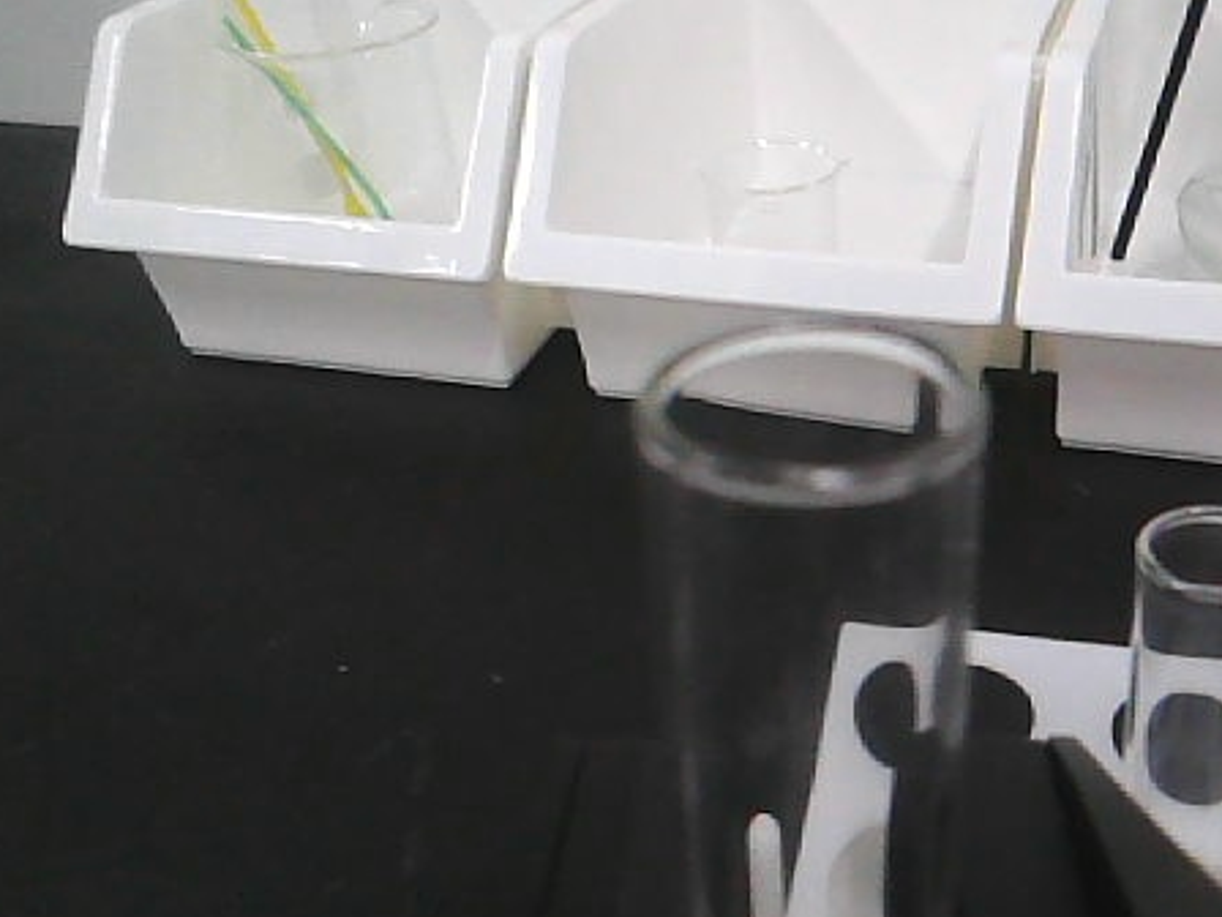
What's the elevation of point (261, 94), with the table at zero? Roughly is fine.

Point (261, 94) is 0.08m above the table.

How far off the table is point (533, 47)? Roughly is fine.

Point (533, 47) is 0.11m above the table.

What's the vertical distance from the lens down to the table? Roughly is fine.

The lens's height over the table is 0.23m.

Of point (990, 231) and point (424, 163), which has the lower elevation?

The one that's lower is point (424, 163).

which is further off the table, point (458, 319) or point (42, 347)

Of point (458, 319) and point (42, 347), point (458, 319) is higher.

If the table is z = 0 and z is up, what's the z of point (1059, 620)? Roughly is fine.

Relative to the table, the height of point (1059, 620) is 0.00m.

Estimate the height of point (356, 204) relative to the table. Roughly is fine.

Measured up from the table, point (356, 204) is at 0.04m.

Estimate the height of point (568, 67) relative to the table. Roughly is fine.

Measured up from the table, point (568, 67) is at 0.10m.

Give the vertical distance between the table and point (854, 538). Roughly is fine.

Relative to the table, the height of point (854, 538) is 0.19m.

